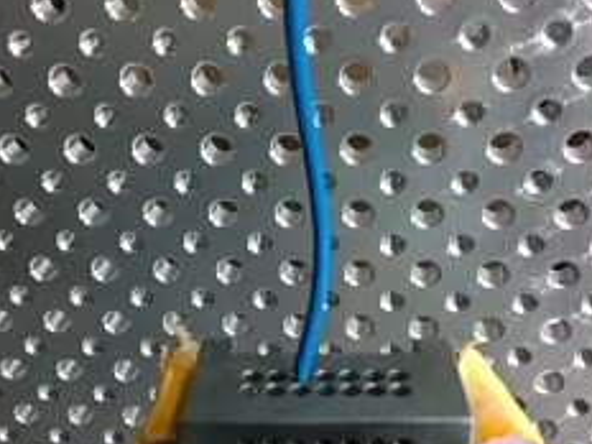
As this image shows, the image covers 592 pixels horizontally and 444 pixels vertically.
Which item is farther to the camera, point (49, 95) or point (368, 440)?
point (49, 95)

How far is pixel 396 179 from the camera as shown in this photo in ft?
0.73

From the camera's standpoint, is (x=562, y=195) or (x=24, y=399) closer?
(x=562, y=195)

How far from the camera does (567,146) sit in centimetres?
21.4

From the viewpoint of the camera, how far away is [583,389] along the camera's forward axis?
0.24m

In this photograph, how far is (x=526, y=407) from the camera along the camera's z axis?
0.25 m

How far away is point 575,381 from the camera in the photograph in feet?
0.80

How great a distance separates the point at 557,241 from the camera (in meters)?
0.22

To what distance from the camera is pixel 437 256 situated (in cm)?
22.9

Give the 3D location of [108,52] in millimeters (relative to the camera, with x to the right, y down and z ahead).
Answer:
(-50, -46, 212)

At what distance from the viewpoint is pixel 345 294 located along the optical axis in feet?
0.78

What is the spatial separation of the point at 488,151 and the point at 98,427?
0.17 m

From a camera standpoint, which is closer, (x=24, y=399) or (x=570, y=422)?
(x=570, y=422)

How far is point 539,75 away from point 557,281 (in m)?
0.07

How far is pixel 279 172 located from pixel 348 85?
3.2 cm

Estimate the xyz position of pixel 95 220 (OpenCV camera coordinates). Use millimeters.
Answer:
(-62, 0, 238)
